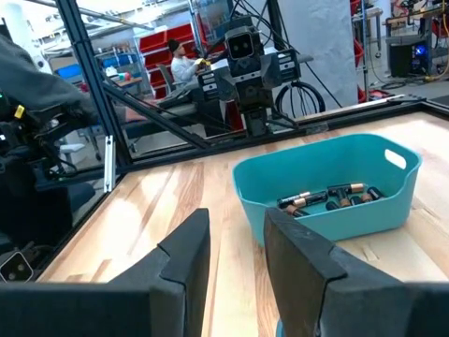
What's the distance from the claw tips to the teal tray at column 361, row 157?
386 mm.

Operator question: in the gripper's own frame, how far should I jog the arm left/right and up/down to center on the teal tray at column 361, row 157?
208 mm right; 75 mm down.

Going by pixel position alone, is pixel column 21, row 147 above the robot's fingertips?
Yes.

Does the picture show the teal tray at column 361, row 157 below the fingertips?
No.

